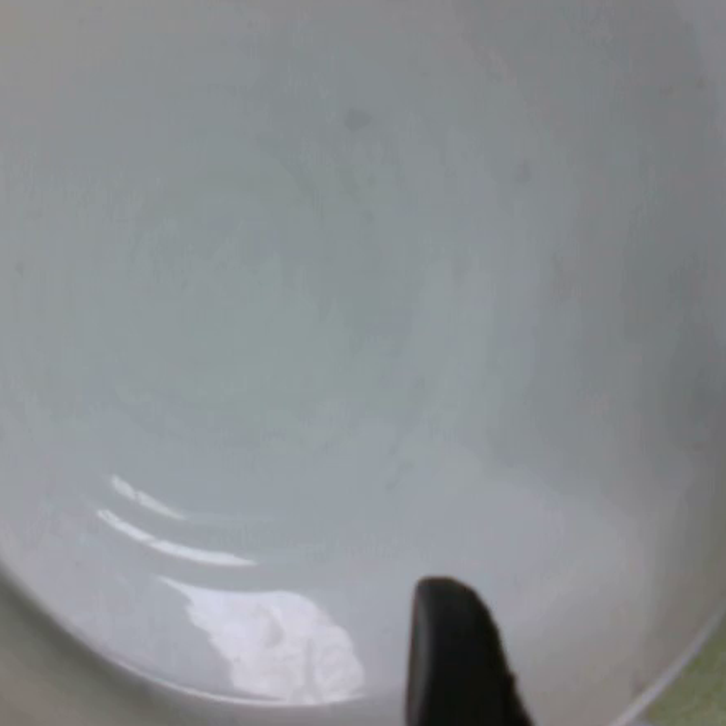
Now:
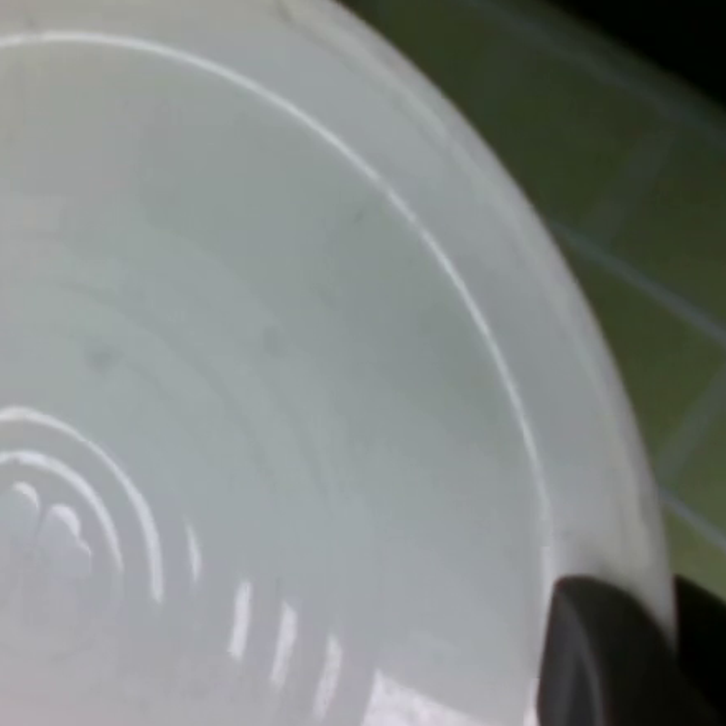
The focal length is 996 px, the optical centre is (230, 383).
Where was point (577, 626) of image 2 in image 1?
on the gripper
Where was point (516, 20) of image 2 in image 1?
out of view
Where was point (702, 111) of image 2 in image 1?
out of view
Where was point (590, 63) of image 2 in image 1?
out of view
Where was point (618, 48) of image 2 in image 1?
out of view
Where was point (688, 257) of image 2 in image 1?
out of view
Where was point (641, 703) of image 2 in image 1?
on the gripper
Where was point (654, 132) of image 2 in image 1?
out of view
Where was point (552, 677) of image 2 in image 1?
on the gripper
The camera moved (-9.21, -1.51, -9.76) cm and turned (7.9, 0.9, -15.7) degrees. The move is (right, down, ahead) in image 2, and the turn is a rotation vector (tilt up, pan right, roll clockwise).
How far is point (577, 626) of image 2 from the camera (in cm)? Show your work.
Match in image 1: it moves with the camera, so can't triangulate
Depth ≈ 10.6 cm
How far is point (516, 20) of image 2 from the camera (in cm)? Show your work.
Match in image 1: out of view, so can't triangulate
Depth ≈ 29.4 cm
